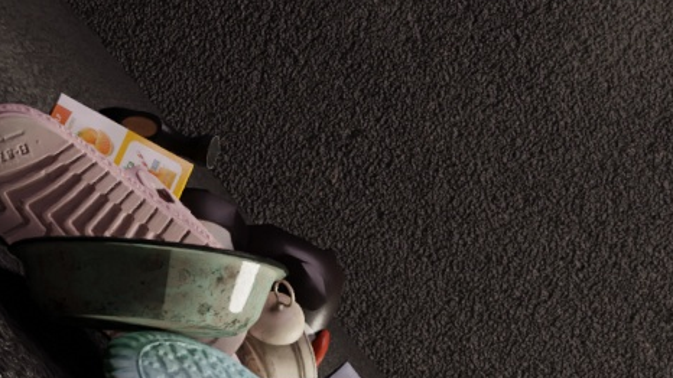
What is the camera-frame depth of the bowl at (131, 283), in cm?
74.3
